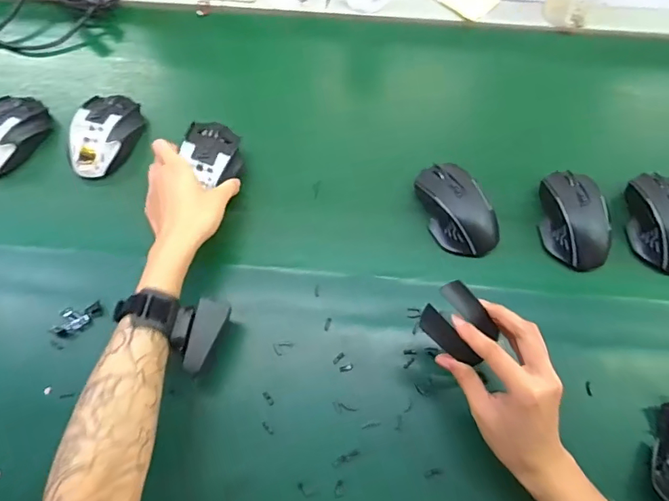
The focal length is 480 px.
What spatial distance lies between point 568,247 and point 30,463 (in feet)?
1.902

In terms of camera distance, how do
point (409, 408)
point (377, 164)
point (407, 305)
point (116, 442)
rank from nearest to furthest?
1. point (116, 442)
2. point (409, 408)
3. point (407, 305)
4. point (377, 164)

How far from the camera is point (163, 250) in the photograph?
455 millimetres

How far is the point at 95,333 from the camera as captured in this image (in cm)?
49.9

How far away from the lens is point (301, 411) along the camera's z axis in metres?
0.466

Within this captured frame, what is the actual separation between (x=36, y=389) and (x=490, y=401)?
0.428 metres

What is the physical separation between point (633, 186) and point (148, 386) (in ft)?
1.819

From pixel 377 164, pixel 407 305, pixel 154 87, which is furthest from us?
pixel 377 164

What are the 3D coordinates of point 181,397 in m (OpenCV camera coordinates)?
(-0.147, 0.142, 0.465)

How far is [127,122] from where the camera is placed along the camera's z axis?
0.586m

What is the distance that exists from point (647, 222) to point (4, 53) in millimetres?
856

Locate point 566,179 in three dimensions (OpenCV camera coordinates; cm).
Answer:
(26.6, -8.1, 54.7)

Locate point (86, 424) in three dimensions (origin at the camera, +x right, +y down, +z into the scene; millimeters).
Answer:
(-185, 131, 362)

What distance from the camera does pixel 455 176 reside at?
543 mm

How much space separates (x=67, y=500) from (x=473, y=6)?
0.781 metres

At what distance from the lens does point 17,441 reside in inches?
17.95

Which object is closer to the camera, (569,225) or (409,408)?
(409,408)

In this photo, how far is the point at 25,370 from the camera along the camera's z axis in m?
0.483

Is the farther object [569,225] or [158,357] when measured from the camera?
[569,225]

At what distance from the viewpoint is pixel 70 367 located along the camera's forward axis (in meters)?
0.484

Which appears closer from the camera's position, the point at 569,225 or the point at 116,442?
the point at 116,442

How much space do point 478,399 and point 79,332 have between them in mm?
397

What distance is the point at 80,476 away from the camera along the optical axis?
344 mm
